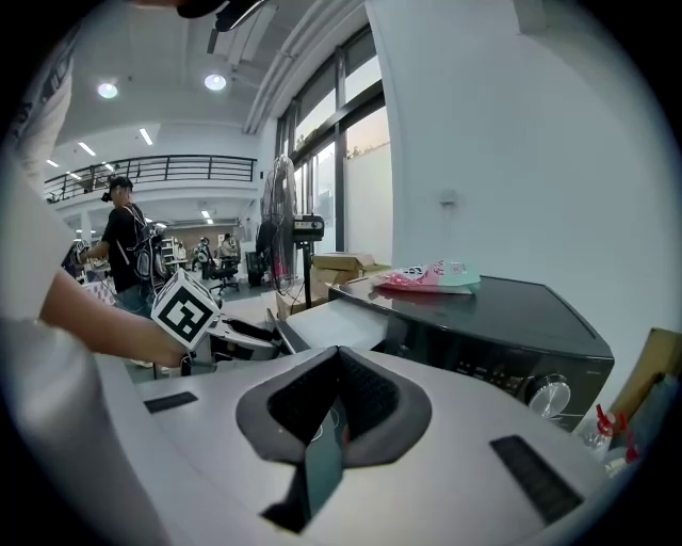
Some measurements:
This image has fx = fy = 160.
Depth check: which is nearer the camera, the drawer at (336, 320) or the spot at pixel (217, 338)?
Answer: The spot at pixel (217, 338).
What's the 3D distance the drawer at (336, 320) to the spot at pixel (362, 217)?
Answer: About 1.6 m.
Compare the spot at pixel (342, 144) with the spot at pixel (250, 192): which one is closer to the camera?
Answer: The spot at pixel (342, 144).
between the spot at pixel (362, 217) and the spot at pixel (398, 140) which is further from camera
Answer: The spot at pixel (362, 217).
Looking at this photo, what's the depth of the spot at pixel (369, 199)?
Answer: About 1.6 m.
